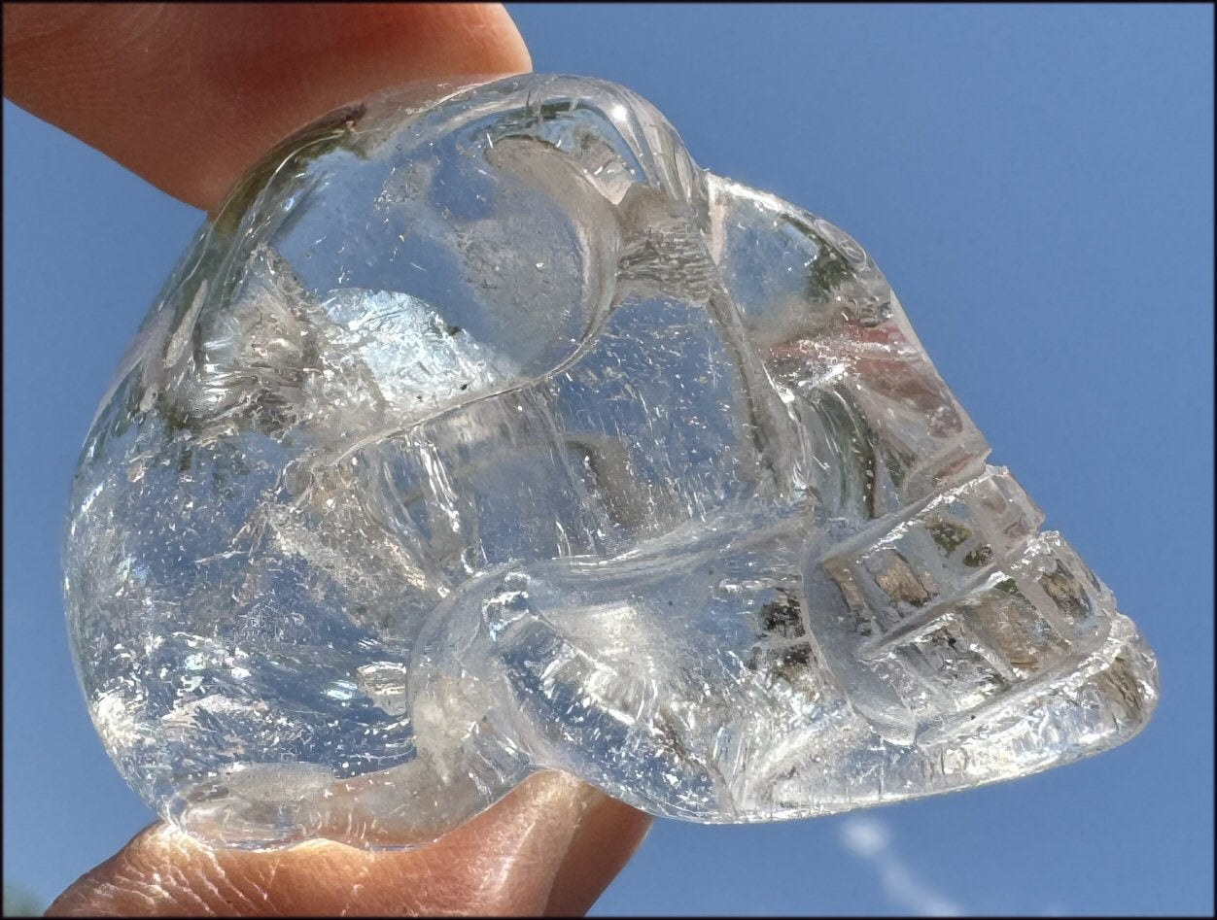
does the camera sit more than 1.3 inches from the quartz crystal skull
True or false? true
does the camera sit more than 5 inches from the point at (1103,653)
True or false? false
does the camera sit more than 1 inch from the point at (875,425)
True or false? true
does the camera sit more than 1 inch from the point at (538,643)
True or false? true
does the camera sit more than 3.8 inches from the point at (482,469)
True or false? false
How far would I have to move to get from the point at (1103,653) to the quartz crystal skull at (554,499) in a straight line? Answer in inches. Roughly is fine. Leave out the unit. 1
